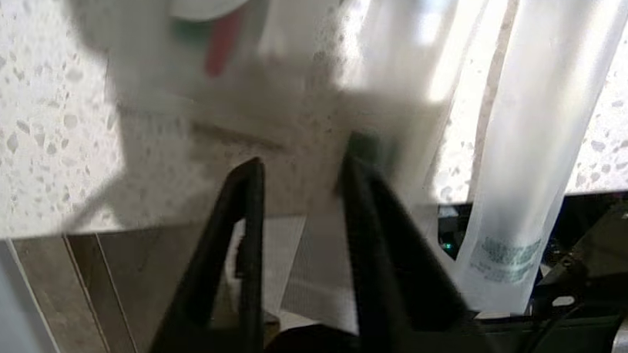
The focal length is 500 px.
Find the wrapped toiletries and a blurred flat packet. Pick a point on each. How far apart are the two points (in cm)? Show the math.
Wrapped toiletries: pixel (541, 111), depth ~ 17.2 cm
Blurred flat packet: pixel (226, 34), depth ~ 17.7 cm
Gap across the image ~ 11.2 cm
Depth gap = 17.7 - 17.2 = 0.5 cm
Total distance = sqrt(gap across the image**2 + depth gap**2) = sqrt(11.2**2 + 0.5**2) = 11.2 cm
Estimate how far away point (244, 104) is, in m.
0.19
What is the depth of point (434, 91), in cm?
18.0
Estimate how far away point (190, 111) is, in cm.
19.2
